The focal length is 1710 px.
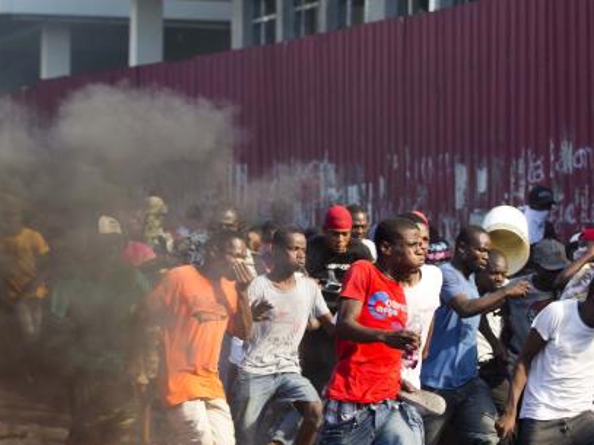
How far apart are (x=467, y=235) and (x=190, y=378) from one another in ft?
6.88

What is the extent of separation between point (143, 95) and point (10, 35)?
17499mm

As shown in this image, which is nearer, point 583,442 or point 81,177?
point 583,442

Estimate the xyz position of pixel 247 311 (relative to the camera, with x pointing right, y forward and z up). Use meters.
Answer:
(-0.25, 8.48, -0.44)

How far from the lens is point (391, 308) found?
7.06 metres

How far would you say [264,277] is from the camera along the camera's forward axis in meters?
9.11

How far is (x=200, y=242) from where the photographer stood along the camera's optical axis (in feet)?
33.0

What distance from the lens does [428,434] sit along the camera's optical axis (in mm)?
9419

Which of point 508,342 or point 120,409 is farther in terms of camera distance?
point 508,342

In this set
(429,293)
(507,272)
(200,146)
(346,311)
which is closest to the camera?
(346,311)

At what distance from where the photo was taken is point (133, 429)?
818 centimetres

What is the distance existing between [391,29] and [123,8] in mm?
18621

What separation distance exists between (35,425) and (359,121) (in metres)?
10.6

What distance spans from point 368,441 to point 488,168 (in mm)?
9598

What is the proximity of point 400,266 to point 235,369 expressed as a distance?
2.63m

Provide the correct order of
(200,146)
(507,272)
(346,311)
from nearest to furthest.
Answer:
(346,311)
(507,272)
(200,146)

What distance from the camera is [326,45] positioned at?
1908 centimetres

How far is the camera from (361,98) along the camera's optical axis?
18.5m

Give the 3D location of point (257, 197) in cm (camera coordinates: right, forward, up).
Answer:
(-47, 2029, 29)

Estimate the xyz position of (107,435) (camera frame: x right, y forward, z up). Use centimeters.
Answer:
(-89, 797, -99)

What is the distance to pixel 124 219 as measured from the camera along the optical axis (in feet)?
32.2

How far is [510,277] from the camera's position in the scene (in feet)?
38.3

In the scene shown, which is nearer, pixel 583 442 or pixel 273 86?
pixel 583 442
